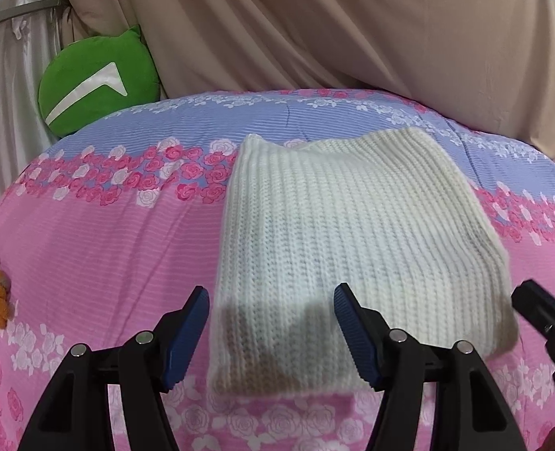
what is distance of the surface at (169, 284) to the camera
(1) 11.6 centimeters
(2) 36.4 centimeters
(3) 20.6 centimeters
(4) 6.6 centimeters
3
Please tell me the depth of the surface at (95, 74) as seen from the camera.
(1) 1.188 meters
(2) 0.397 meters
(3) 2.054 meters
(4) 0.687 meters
2
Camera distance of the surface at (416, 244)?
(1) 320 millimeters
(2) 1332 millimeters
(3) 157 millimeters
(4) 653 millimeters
3
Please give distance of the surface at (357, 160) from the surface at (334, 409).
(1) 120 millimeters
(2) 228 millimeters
2
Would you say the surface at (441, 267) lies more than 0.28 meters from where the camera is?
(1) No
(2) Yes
1
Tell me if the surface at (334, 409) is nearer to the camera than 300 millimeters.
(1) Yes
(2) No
1
